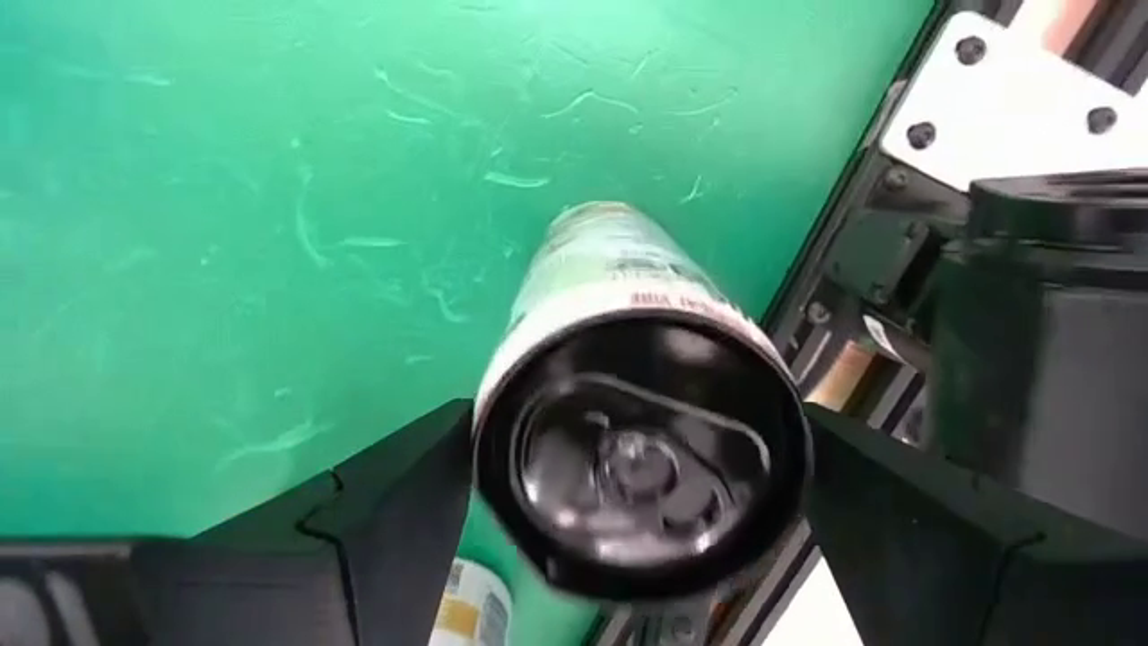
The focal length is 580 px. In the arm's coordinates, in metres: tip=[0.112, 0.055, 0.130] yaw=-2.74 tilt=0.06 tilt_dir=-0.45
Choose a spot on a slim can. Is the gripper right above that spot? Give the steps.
Slim can: at (643, 458)
Going straight down, the gripper lands at: (635, 425)
Gap right in the image ~ 0.000 m
Gap up in the image ~ 0.005 m, after correcting for the viewing angle (in raw pixels, the point is below the landing spot)
Image right, in the arm's axes = (cos(yaw), sin(yaw)) = (cos(-2.74), sin(-2.74)) = (-0.920, -0.391)
Image up, in the arm's axes = (-sin(yaw), cos(yaw)) = (0.391, -0.920)
Move = gap right * image right + gap up * image up = 0.000 * (-0.920, -0.391) + 0.005 * (0.391, -0.920) = (0.002, -0.005) m
Goal = tip + move = (0.112, 0.055) + (0.002, -0.005) = (0.114, 0.050) m
Distance to move = sqrt(0.002**2 + (-0.005)**2) = 0.005 m
Lined up (within 0.02 m)? 0.005 < 0.02, so yes
